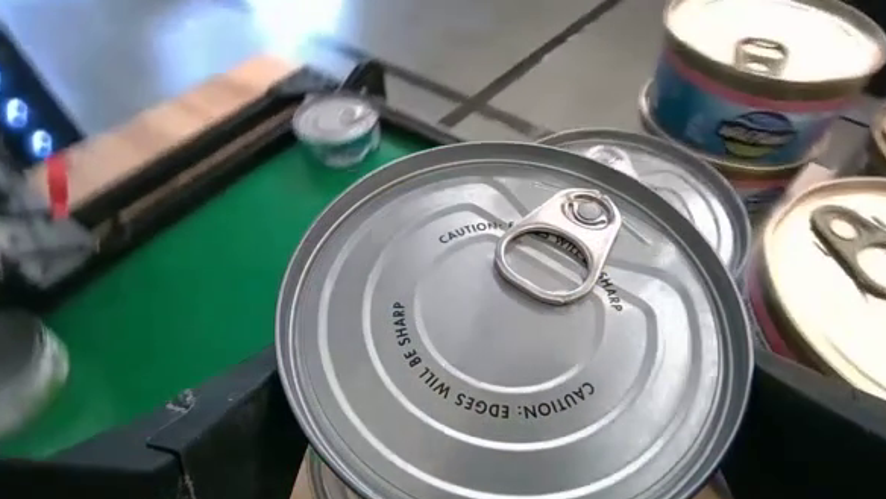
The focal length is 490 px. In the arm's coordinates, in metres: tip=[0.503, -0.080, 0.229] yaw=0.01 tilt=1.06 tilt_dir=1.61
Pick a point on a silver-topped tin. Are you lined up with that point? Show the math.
Silver-topped tin: at (642, 156)
Spot straight below the gripper: (515, 358)
Error right in the image: about 0.059 m
Error up in the image: about 0.111 m
Image right, in the arm's axes = (cos(yaw), sin(yaw)) = (cos(0.01), sin(0.01)) = (1.000, 0.010)
Image up, in the arm's axes = (-sin(yaw), cos(yaw)) = (-0.010, 1.000)
Move = error right * image right + error up * image up = 0.059 * (1.000, 0.010) + 0.111 * (-0.010, 1.000) = (0.058, 0.112) m
New position = tip + move = (0.503, -0.080) + (0.058, 0.112) = (0.561, 0.032) m
Length of the move = sqrt(0.058^2 + 0.112^2) = 0.126 m
Lined up (within 0.02 m)? 0.126 >= 0.02, so no
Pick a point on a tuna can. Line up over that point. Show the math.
Tuna can: at (471, 378)
Spot straight below the gripper: (515, 358)
Error right in the image: about -0.009 m
Error up in the image: about -0.019 m
Image right, in the arm's axes = (cos(yaw), sin(yaw)) = (cos(0.01), sin(0.01)) = (1.000, 0.010)
Image up, in the arm's axes = (-sin(yaw), cos(yaw)) = (-0.010, 1.000)
Move = error right * image right + error up * image up = -0.009 * (1.000, 0.010) + (-0.019) * (-0.010, 1.000) = (-0.009, -0.019) m
New position = tip + move = (0.503, -0.080) + (-0.009, -0.019) = (0.494, -0.099) m
Length of the move = sqrt((-0.009)^2 + (-0.019)^2) = 0.021 m
Lined up before the move (within 0.02 m)? 0.021 >= 0.02, so no
